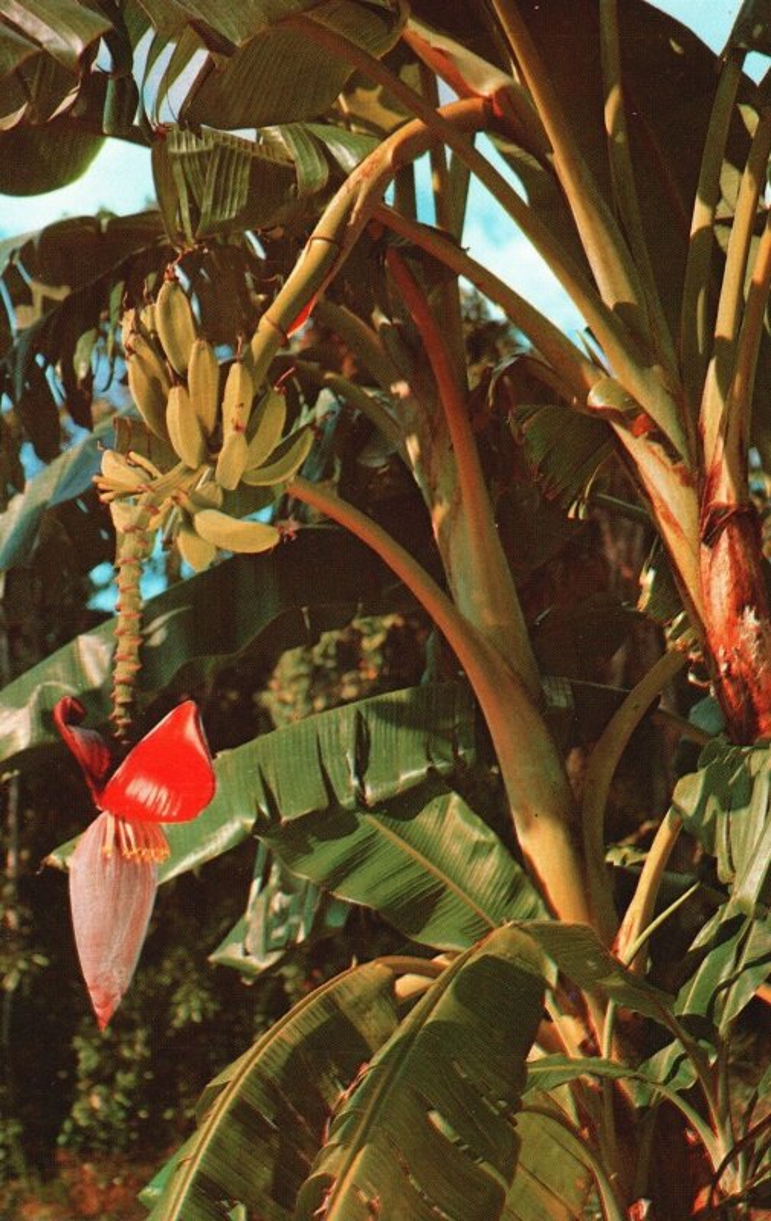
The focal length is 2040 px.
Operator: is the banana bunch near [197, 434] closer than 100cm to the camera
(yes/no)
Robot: No.
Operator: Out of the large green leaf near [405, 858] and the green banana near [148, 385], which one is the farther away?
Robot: The farther one is the large green leaf.
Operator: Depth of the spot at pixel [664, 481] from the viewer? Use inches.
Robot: It's about 107.0in away.
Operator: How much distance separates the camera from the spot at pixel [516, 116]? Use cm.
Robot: Around 286.6cm.
